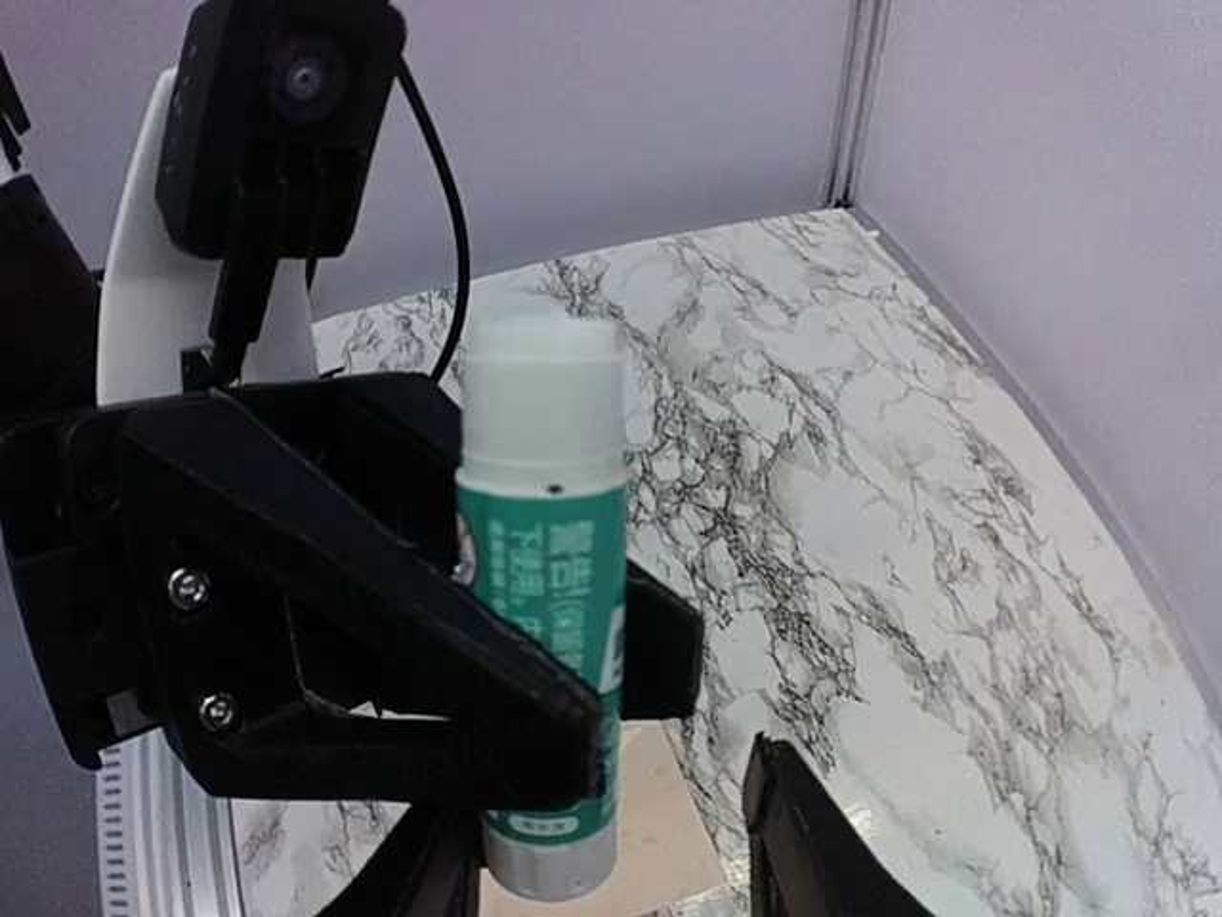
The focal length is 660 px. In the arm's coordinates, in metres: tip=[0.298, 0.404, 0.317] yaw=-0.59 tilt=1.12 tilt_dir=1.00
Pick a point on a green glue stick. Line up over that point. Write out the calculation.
Green glue stick: pixel (541, 476)
Going straight down, the gripper lands at: (602, 788)
Gap right in the image ≈ -0.004 m
Gap up in the image ≈ 0.022 m
Image right, in the arm's axes = (cos(yaw), sin(yaw)) = (cos(-0.59), sin(-0.59)) = (0.831, -0.556)
Image up, in the arm's axes = (-sin(yaw), cos(yaw)) = (0.556, 0.831)
Move = gap right * image right + gap up * image up = -0.004 * (0.831, -0.556) + 0.022 * (0.556, 0.831) = (0.009, 0.021) m
Target = tip + move = (0.298, 0.404) + (0.009, 0.021) = (0.307, 0.425) m
Distance to move = sqrt(0.009^2 + 0.021^2) = 0.023 m
Already lined up (within 0.02 m)? 0.023 >= 0.02, so no
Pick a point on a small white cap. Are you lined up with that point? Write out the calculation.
Small white cap: pixel (541, 371)
Going straight down, the gripper lands at: (602, 788)
Gap right in the image ≈ -0.003 m
Gap up in the image ≈ 0.029 m
Image right, in the arm's axes = (cos(yaw), sin(yaw)) = (cos(-0.59), sin(-0.59)) = (0.831, -0.556)
Image up, in the arm's axes = (-sin(yaw), cos(yaw)) = (0.556, 0.831)
Move = gap right * image right + gap up * image up = -0.003 * (0.831, -0.556) + 0.029 * (0.556, 0.831) = (0.014, 0.026) m
Target = tip + move = (0.298, 0.404) + (0.014, 0.026) = (0.312, 0.430) m
Distance to move = sqrt(0.014^2 + 0.026^2) = 0.030 m
Lined up (within 0.02 m)? 0.030 >= 0.02, so no
